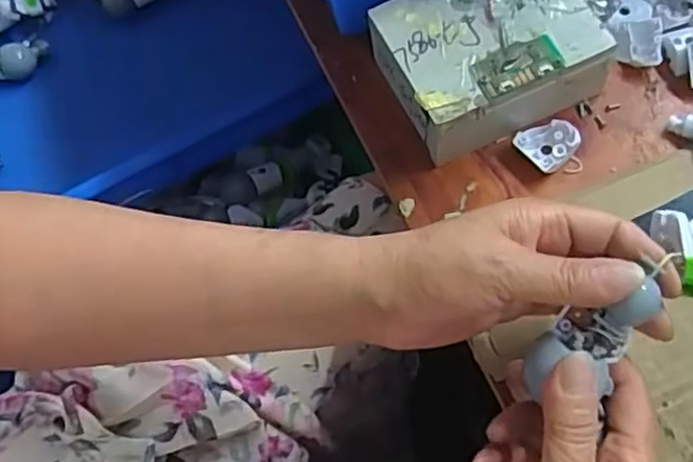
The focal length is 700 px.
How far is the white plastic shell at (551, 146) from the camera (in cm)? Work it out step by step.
Endpoints: (529, 161), (569, 121)
Real size ≈ 3.5 cm
Size in pixels = √((569 − 529)² + (161 − 121)²) = 57 px
Depth = focal length × real size ÷ size in pixels = 700 × 3.5 ÷ 57 = 43.0 cm
